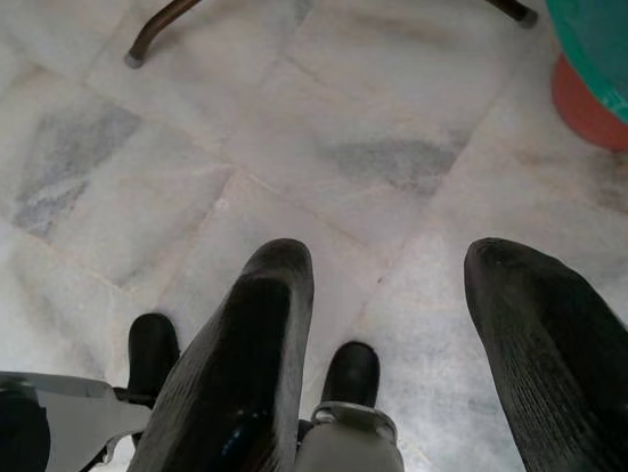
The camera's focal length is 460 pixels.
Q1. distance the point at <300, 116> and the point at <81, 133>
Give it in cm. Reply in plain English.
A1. Straight-line distance, the point at <300, 116> to the point at <81, 133>: 36.3 cm.

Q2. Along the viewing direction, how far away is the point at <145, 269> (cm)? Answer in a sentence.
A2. In camera coordinates, the point at <145, 269> has a depth of 70.9 cm.

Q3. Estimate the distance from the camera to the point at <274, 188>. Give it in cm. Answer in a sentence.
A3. The estimated depth of the point at <274, 188> from the camera is 70.1 cm.

